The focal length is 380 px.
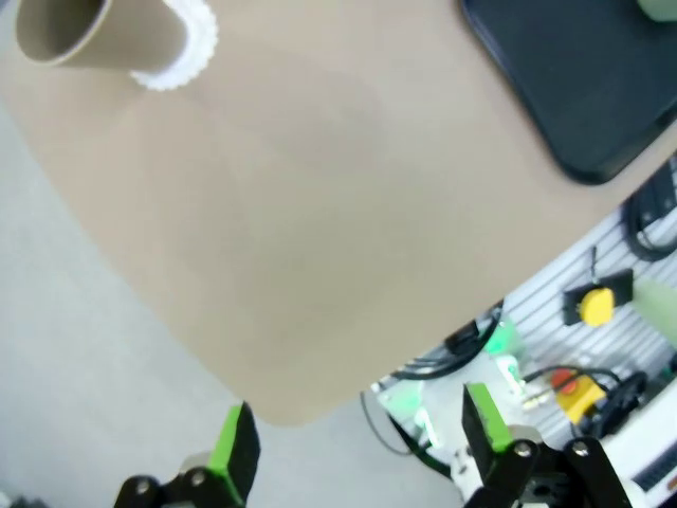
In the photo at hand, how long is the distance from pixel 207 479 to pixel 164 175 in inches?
12.66

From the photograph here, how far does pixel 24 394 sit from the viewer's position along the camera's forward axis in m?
1.355

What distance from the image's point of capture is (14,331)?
4.058 ft

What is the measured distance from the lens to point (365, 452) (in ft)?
3.713

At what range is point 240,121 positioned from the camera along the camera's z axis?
325 millimetres

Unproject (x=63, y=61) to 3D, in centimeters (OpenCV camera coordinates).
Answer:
(-16.3, -11.9, 16.7)

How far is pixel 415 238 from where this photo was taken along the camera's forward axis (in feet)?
1.186

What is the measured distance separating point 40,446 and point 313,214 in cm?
223.2

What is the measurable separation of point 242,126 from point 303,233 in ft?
0.374

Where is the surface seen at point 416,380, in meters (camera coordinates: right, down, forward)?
(0.115, 0.173, 0.531)

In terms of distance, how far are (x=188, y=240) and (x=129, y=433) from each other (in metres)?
1.490

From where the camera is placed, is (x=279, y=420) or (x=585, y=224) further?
(x=279, y=420)

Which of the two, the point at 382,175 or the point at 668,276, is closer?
the point at 382,175

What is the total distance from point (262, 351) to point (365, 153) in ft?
0.754

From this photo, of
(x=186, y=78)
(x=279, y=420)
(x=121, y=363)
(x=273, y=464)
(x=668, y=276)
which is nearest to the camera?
(x=186, y=78)

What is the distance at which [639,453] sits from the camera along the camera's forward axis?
1.981 feet

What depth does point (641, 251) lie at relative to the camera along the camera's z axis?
0.510 metres

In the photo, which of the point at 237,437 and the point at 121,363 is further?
the point at 121,363

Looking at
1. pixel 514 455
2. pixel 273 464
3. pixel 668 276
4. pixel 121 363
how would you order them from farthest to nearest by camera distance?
1. pixel 121 363
2. pixel 273 464
3. pixel 668 276
4. pixel 514 455

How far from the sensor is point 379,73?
1.024 ft

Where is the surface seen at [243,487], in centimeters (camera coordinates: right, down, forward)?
(-2.7, 6.6, 9.7)

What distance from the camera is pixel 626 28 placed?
0.280m

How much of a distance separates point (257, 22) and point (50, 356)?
1618mm
